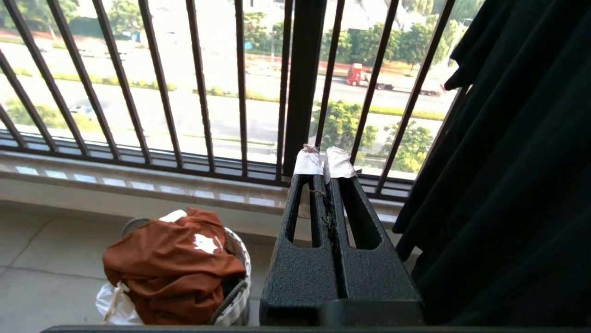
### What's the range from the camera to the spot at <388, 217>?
~1.089 m.

